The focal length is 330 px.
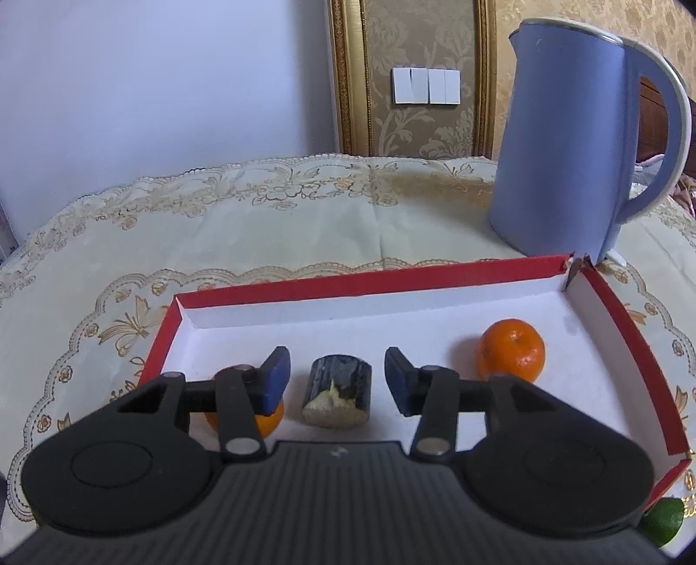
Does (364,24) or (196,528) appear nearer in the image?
(196,528)

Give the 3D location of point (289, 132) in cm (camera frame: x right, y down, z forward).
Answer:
(-12.7, -36.8, 77.8)

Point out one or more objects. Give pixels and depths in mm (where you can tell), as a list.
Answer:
- tall blue kettle (561,143): 208 mm
- embroidered cloth (261,226): 350 mm
- red-walled white tray (587,278): 203 mm
- green fruit (663,523)

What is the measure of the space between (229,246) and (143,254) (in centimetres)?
11.4

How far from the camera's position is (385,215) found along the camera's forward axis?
349 millimetres

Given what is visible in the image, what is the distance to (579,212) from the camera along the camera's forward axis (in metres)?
0.227

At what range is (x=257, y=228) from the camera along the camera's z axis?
0.348m

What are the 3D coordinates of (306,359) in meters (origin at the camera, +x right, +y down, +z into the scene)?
(-0.021, 0.055, 0.206)

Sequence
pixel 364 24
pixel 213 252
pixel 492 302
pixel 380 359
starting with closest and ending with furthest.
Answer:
pixel 380 359 → pixel 492 302 → pixel 213 252 → pixel 364 24

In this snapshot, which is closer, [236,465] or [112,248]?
[236,465]

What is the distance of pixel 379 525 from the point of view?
0.135ft

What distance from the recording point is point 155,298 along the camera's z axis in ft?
0.874

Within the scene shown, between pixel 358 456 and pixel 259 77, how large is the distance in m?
0.835

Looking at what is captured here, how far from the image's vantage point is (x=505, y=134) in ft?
0.893

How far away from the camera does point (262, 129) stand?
0.761 metres

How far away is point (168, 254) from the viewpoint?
324mm

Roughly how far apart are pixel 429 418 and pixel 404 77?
0.762 meters

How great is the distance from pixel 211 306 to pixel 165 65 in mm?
755
